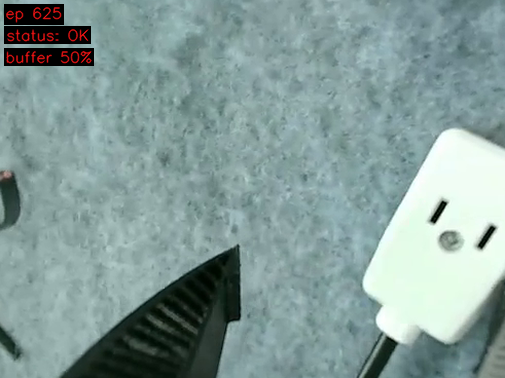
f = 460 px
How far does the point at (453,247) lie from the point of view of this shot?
11.2 cm
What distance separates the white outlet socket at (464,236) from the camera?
10.9 cm
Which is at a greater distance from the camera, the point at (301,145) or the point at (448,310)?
The point at (301,145)
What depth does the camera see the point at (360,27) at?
12.9 cm
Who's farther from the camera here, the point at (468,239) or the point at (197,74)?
The point at (197,74)
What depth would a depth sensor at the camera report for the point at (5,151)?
20.2 cm
